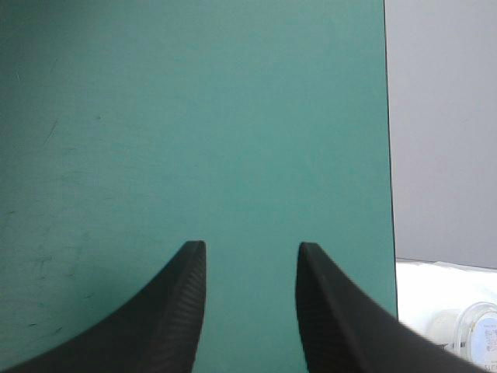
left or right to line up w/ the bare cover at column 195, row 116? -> Left
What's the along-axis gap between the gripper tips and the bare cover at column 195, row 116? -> Approximately 28.4 centimeters
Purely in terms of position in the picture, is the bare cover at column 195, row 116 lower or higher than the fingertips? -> Higher
